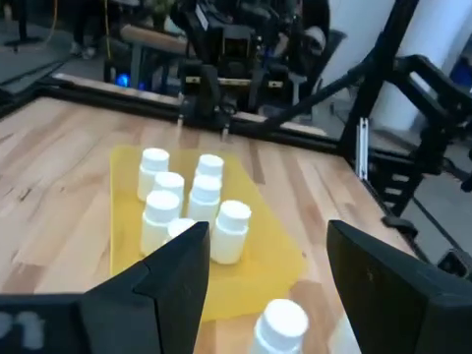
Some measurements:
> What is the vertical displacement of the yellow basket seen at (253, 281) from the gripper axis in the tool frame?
0.134 m down
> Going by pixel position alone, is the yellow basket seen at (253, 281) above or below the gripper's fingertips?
Below
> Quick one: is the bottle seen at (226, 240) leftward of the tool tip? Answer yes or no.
Yes
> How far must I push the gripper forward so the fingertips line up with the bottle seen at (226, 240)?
Roughly 0.226 m
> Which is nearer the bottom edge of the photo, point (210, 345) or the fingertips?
Point (210, 345)
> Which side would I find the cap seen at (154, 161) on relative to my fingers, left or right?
Left
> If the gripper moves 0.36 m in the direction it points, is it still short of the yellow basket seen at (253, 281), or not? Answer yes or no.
No
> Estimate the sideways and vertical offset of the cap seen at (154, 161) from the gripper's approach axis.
0.130 m left, then 0.066 m down
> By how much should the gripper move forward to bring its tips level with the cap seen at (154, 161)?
Roughly 0.312 m
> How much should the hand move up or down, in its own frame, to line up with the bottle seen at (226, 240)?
0.135 m down
